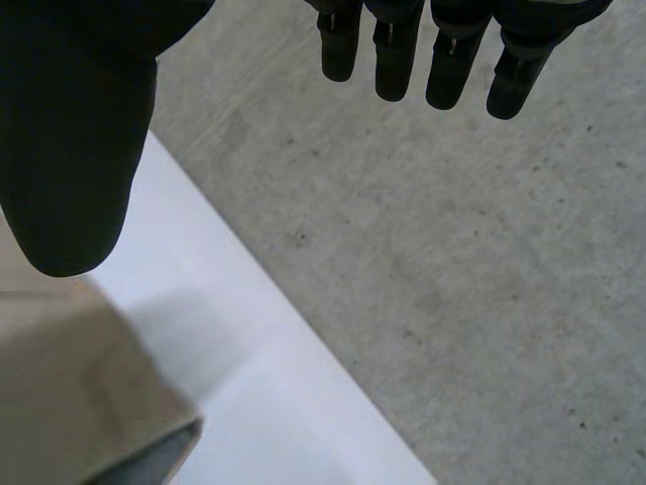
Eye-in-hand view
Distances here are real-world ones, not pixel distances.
Estimate the distance that separates point x=338, y=236 and point x=162, y=303. A rough figure will do. Answer: roughly 276 millimetres
Estimate the distance that separates point x=16, y=292 and point x=583, y=156. A rough figure will do. Answer: roughly 582 millimetres
Estimate the distance that separates point x=524, y=146 and point x=107, y=275. A rough figure will do. Answer: roughly 487 millimetres
Has point x=338, y=236 got more than 300 millimetres of space between it and the camera? (yes/no) Answer: yes
Depth of point x=583, y=156 from the viewer? A rough figure will do. Answer: roughly 484 millimetres
Taking point x=107, y=275 as the reference, how far behind it is point x=350, y=365 in depth? A rough figure will do. Answer: roughly 261 millimetres
Please tell me whether point x=524, y=146 or point x=16, y=292 is farther from the camera. Answer: point x=524, y=146
Please tell me the depth of point x=162, y=303 as seen from the camera. A rough figure will do. Answer: roughly 348 millimetres
